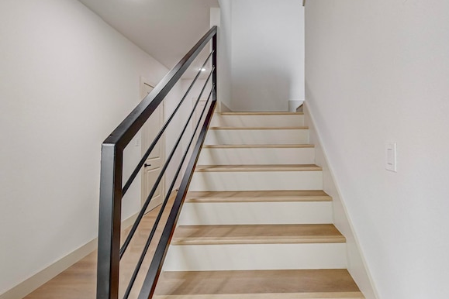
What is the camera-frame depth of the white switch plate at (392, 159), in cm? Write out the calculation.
Opposite edges: (391, 142), (391, 171)
True size parallel to the image plane ≈ 10.0 cm
Apparent size = 171 - 142 = 29 px
Focal length ≈ 270 px
Distance = focal length · true size / apparent size = 270 · 10.0 / 29 = 93.1 cm
